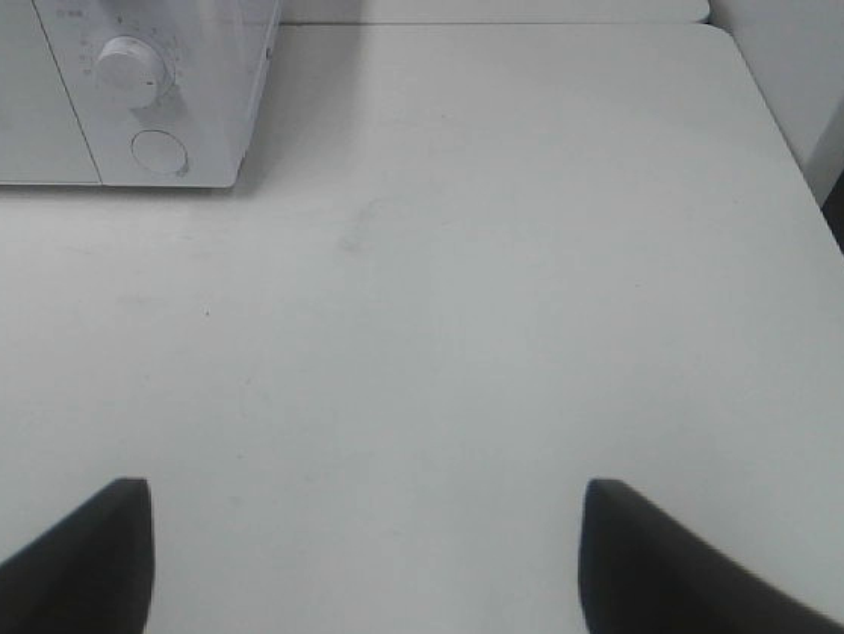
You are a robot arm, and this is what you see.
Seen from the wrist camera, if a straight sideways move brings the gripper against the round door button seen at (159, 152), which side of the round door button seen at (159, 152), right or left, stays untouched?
left
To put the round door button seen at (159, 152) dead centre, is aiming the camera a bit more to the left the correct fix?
yes
